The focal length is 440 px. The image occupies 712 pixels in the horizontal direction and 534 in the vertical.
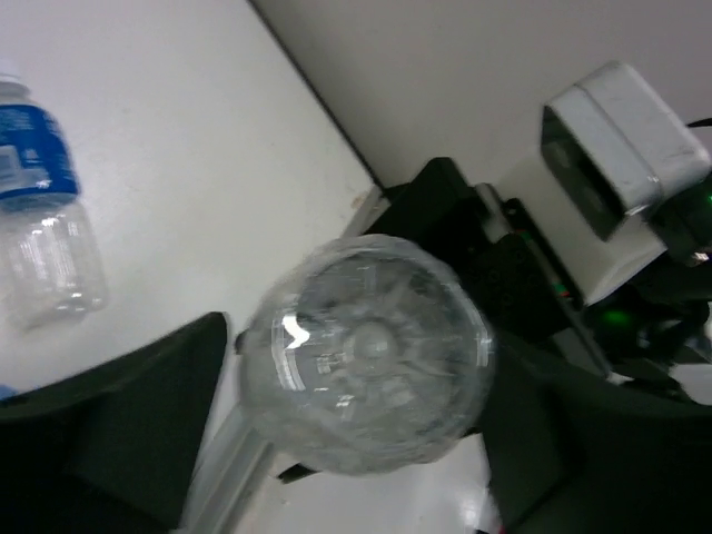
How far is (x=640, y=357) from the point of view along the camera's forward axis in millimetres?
253

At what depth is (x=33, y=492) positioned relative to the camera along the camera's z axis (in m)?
0.06

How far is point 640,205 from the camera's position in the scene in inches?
4.74

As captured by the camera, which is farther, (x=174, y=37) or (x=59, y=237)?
(x=174, y=37)

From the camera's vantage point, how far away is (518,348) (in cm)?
10.6

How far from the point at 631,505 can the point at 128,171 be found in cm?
48.7

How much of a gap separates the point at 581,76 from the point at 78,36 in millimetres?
564

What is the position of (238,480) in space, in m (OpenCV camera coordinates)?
(-0.136, 0.234, 0.488)

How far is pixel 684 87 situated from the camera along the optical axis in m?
0.50

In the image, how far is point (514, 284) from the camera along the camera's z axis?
16.9 centimetres

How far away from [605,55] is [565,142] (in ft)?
1.61

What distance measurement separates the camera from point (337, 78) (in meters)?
0.69

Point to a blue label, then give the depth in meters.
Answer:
[37, 158], 0.330 meters

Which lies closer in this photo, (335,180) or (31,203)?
(31,203)

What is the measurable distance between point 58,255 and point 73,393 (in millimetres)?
377

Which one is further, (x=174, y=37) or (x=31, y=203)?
(x=174, y=37)

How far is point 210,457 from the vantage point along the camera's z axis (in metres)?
0.47

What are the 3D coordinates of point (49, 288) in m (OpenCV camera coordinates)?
(-0.272, 0.014, 0.378)
